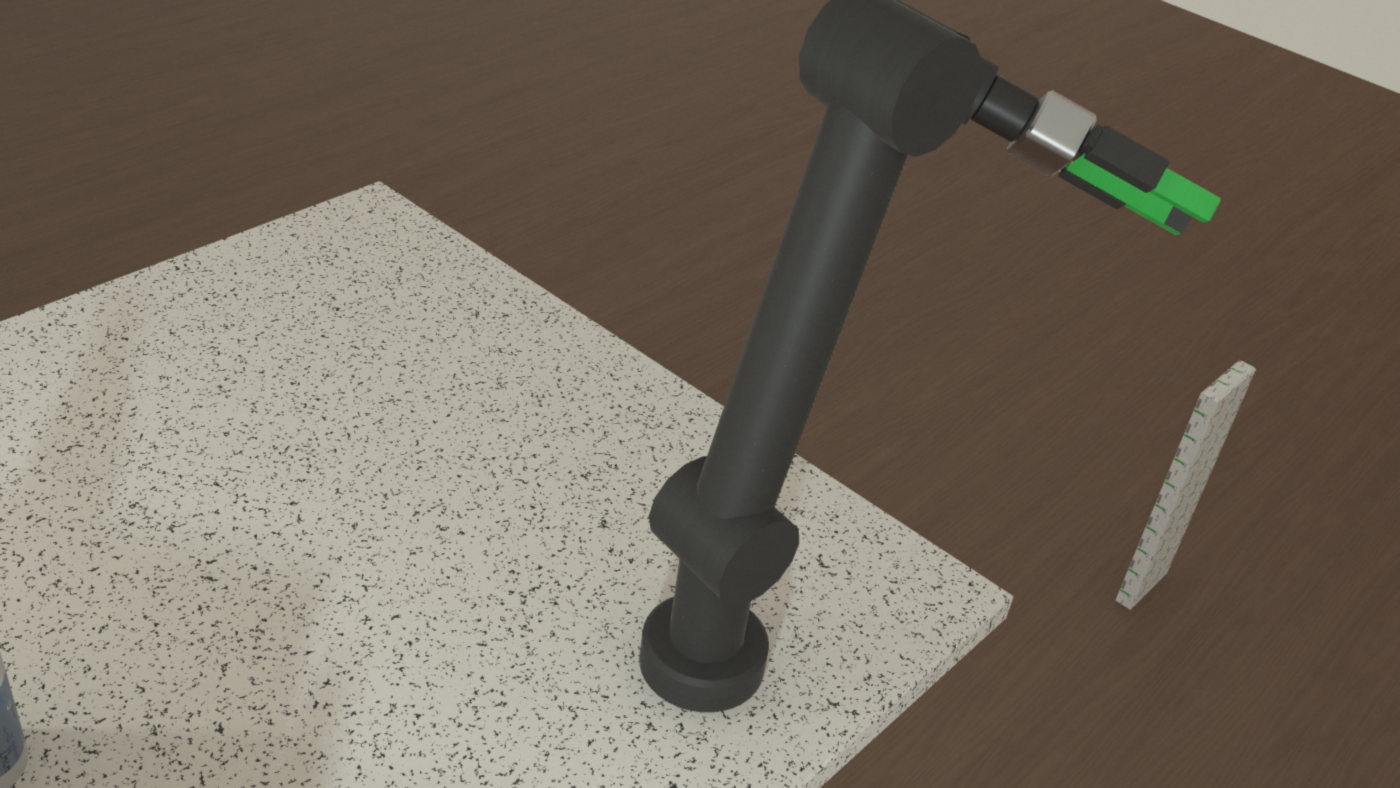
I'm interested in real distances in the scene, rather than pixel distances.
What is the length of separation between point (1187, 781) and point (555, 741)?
1.521 meters

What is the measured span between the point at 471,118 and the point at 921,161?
3.828ft

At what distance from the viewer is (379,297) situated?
142.0 centimetres

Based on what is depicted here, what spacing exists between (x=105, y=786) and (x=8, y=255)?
7.660ft

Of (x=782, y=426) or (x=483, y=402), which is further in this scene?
(x=483, y=402)

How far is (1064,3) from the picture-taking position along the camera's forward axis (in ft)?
15.492

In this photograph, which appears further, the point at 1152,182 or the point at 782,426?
the point at 1152,182

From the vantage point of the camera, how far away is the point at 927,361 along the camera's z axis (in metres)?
3.033

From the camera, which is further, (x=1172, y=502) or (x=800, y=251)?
(x=1172, y=502)

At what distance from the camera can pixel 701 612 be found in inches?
40.00

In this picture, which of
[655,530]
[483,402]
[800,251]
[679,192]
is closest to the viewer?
[800,251]

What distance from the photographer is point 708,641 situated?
3.386 ft

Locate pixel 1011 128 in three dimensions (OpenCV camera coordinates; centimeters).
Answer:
(26.0, -22.2, 119.7)

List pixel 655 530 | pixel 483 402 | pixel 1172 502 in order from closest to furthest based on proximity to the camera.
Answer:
pixel 655 530 → pixel 483 402 → pixel 1172 502

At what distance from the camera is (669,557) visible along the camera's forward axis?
1.178 meters

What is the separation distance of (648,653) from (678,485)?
0.471 ft

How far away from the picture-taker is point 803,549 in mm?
1203

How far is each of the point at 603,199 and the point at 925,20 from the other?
2.634 meters

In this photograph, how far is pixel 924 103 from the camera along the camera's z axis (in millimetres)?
812

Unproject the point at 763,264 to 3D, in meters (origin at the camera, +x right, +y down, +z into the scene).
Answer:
(0.144, -0.295, 3.262)

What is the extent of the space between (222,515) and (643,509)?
1.127ft

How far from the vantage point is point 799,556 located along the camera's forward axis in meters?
1.196

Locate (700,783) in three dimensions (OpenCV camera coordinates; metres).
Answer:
(0.000, 0.273, 1.005)
